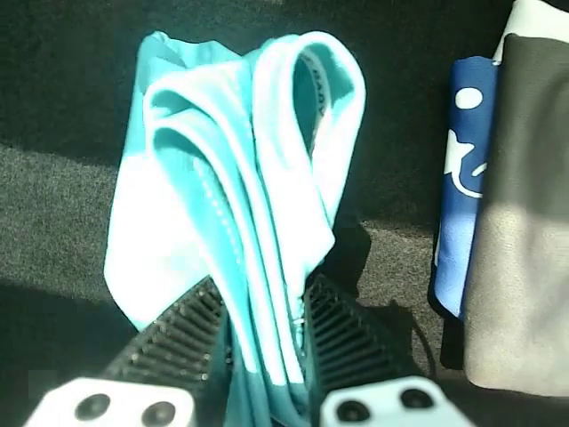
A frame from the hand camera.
* **the blue shirt @ (463, 178) width estimate:** 0.8 inches
* **the blue shirt @ (463, 178) major axis length:** 4.9 inches
